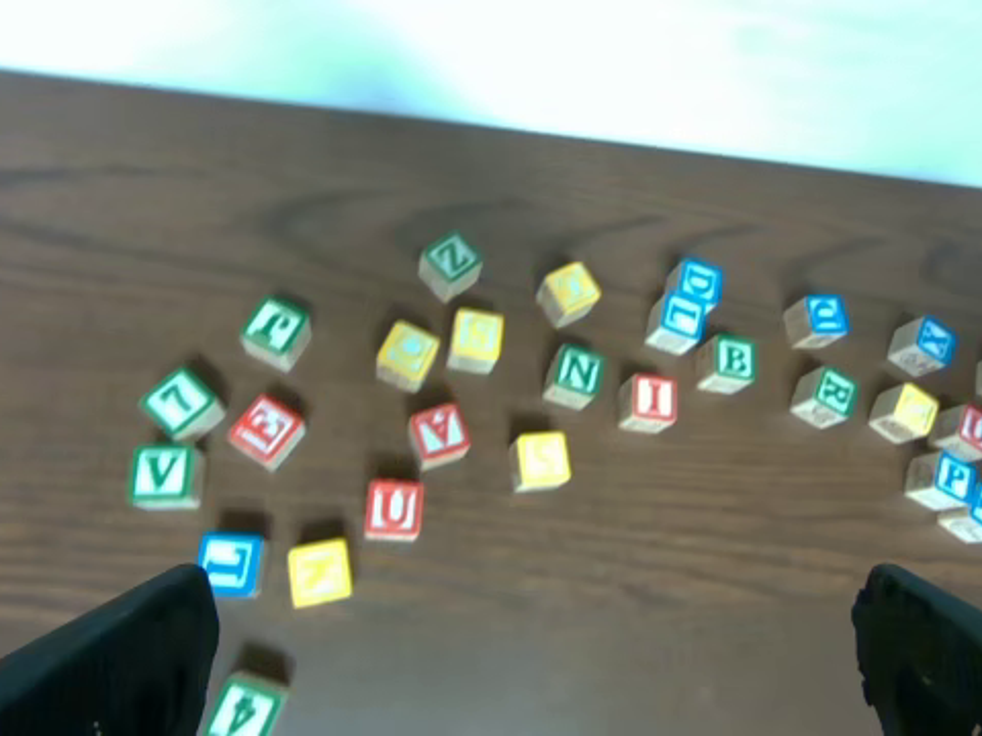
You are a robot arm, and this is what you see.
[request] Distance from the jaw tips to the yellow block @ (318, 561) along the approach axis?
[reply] 20.5 centimeters.
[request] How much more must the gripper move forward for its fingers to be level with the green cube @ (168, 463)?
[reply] 22.8 centimeters.
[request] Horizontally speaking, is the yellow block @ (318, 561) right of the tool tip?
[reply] No.
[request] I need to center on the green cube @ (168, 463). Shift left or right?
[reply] Left.
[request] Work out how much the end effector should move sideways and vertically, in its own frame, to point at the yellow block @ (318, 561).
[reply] Left 11.5 centimeters, down 17.9 centimeters.
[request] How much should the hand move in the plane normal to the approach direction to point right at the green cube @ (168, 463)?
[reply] Left 19.6 centimeters, down 13.1 centimeters.
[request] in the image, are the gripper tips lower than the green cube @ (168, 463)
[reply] Yes.
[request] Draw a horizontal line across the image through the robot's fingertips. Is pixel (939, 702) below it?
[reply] Yes.
